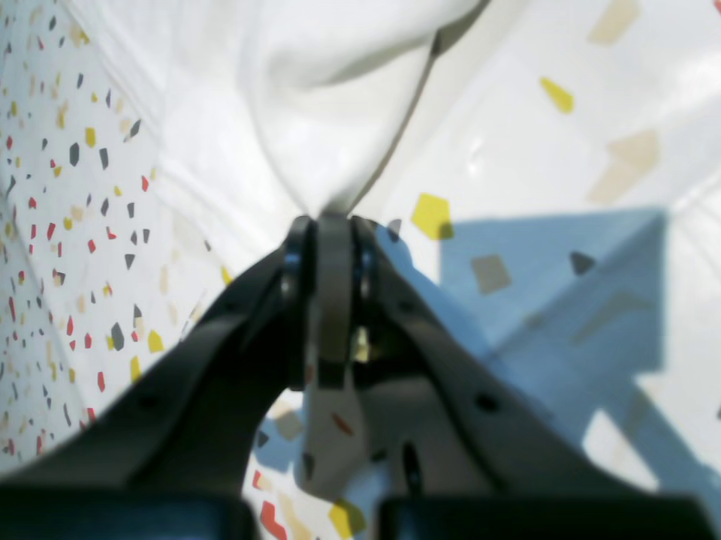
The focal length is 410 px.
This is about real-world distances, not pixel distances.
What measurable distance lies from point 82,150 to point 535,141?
227mm

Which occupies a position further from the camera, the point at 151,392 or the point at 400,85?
the point at 400,85

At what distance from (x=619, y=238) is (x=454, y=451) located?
0.186 ft

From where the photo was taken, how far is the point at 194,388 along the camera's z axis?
0.208 ft

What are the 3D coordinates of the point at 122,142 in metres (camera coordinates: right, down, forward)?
(-0.113, -0.061, 0.185)

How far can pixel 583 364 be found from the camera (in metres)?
0.092

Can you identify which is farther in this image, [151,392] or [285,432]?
[285,432]

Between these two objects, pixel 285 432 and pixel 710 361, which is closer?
pixel 710 361

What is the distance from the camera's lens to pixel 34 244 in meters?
0.266

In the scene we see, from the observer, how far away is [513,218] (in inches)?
3.86

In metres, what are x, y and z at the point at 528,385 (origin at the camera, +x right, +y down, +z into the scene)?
(0.039, 0.027, 0.098)

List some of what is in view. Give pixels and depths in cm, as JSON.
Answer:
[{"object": "T-shirt", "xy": [319, 112], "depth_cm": 11.7}]

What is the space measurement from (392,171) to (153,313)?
13.2 centimetres

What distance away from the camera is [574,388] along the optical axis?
0.304ft

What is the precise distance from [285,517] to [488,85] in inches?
5.79

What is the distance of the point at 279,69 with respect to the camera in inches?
4.67

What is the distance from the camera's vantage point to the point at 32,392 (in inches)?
11.12

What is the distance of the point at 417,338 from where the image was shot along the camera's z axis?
0.256 feet
